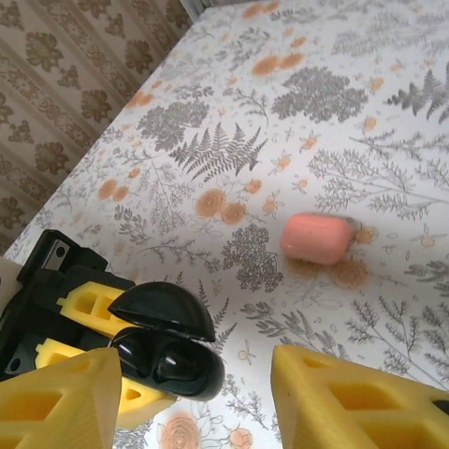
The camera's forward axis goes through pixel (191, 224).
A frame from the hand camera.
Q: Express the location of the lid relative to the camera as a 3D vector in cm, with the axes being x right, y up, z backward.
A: [-1.1, -3.1, -13.7]
